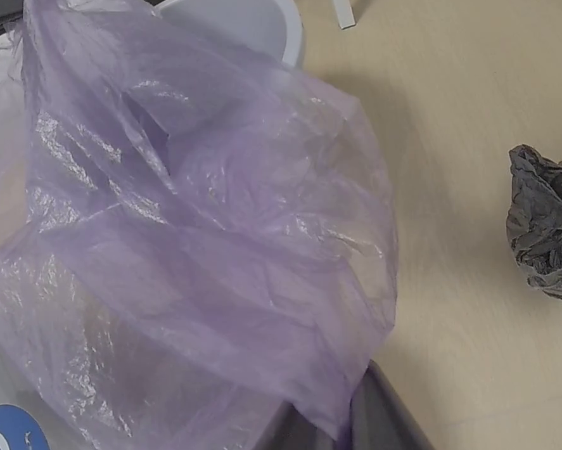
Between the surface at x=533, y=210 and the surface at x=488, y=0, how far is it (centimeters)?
Roughly 47.9 cm.
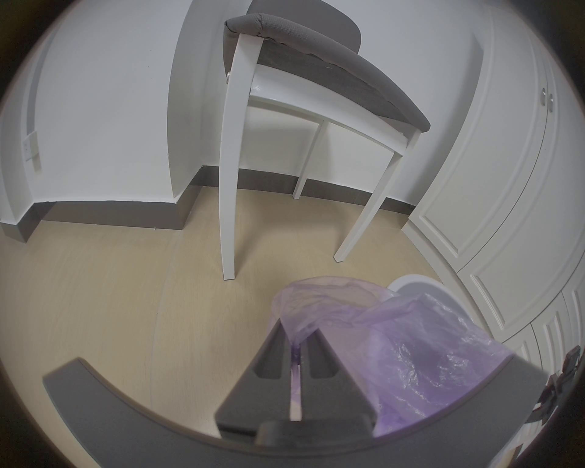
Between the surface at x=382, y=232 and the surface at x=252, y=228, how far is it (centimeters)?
Roughly 62.6 cm.
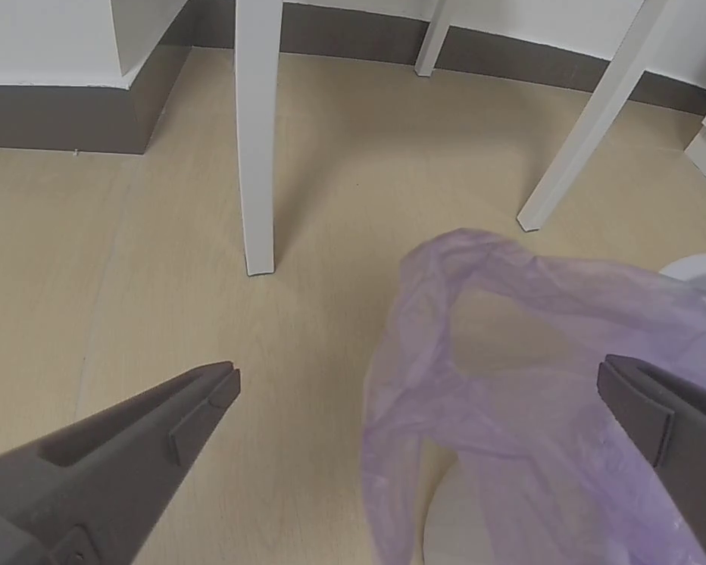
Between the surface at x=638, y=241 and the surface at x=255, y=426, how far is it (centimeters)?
Roughly 54.9 cm.
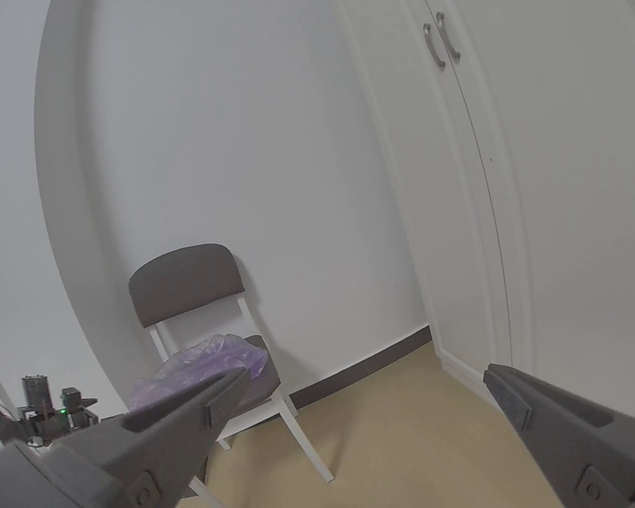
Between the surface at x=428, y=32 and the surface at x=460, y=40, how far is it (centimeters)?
Roughly 9.0 cm.
